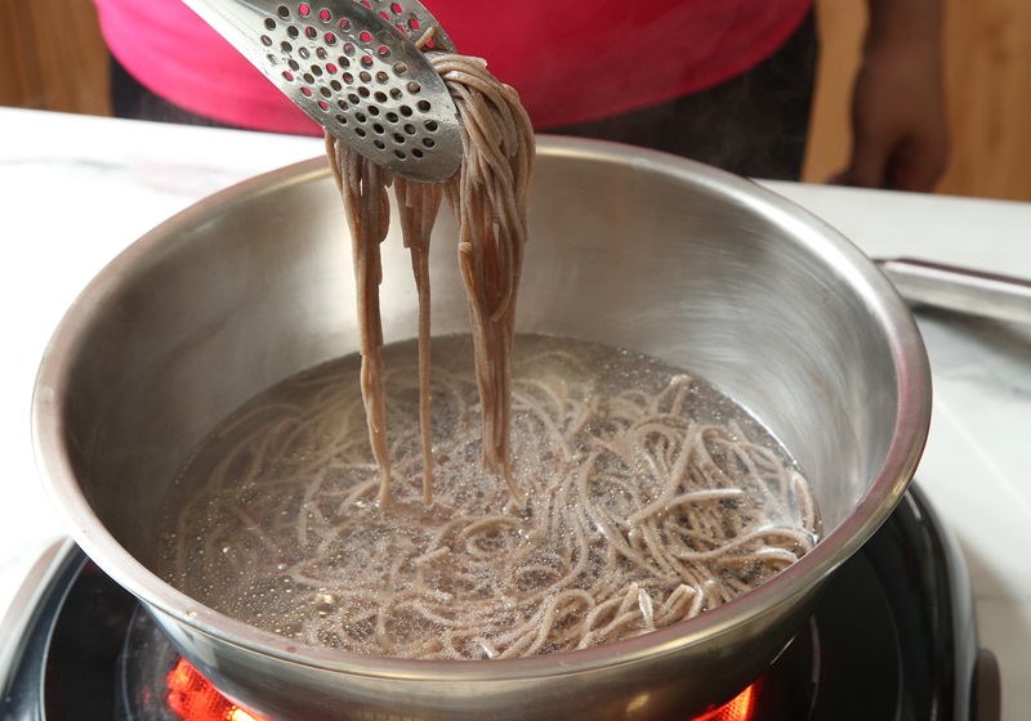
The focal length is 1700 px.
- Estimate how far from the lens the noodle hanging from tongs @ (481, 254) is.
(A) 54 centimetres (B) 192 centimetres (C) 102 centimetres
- A
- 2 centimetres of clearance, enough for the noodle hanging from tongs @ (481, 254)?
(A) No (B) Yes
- A
